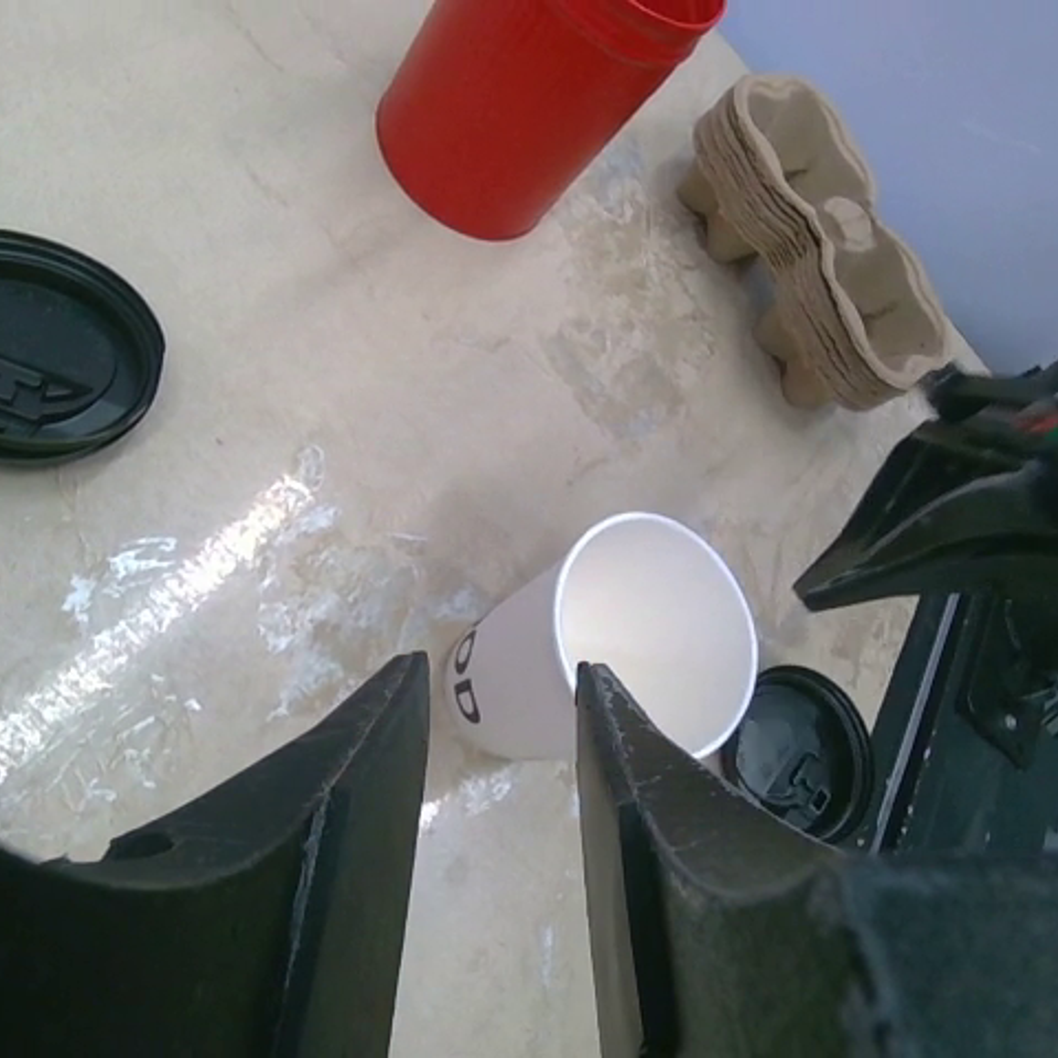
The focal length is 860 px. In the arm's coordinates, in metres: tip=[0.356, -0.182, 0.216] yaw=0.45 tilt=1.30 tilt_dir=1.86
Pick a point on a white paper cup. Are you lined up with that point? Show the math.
White paper cup: pixel (644, 600)
Spot straight below the gripper: (242, 800)
Error right in the image ≈ 0.133 m
Error up in the image ≈ 0.078 m
Image right, in the arm's axes = (cos(yaw), sin(yaw)) = (cos(0.45), sin(0.45)) = (0.900, 0.435)
Image up, in the arm's axes = (-sin(yaw), cos(yaw)) = (-0.435, 0.900)
Move = error right * image right + error up * image up = 0.133 * (0.900, 0.435) + 0.078 * (-0.435, 0.900) = (0.086, 0.128) m
New position = tip + move = (0.356, -0.182) + (0.086, 0.128) = (0.442, -0.054) m
Distance to move = sqrt(0.086^2 + 0.128^2) = 0.154 m
Lined up (within 0.02 m)? 0.154 >= 0.02, so no
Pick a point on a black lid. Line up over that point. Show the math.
Black lid: pixel (7, 342)
Spot straight below the gripper: (242, 800)
Error right in the image ≈ -0.107 m
Error up in the image ≈ 0.151 m
Image right, in the arm's axes = (cos(yaw), sin(yaw)) = (cos(0.45), sin(0.45)) = (0.900, 0.435)
Image up, in the arm's axes = (-sin(yaw), cos(yaw)) = (-0.435, 0.900)
Move = error right * image right + error up * image up = -0.107 * (0.900, 0.435) + 0.151 * (-0.435, 0.900) = (-0.162, 0.089) m
New position = tip + move = (0.356, -0.182) + (-0.162, 0.089) = (0.194, -0.093) m
Distance to move = sqrt((-0.162)^2 + 0.089^2) = 0.185 m
Lined up already (within 0.02 m)? 0.185 >= 0.02, so no
